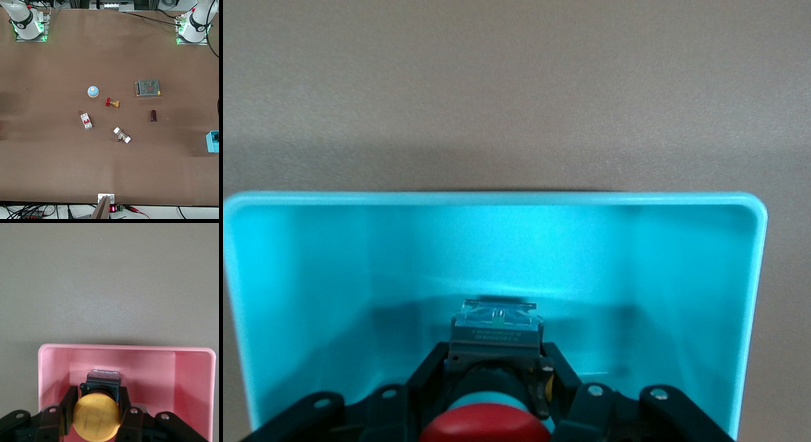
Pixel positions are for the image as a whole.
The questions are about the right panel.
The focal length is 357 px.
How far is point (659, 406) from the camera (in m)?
0.098
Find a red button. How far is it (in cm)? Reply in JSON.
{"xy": [485, 430], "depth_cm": 8.9}
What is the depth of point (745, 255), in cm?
10.4
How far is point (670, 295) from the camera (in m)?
0.146
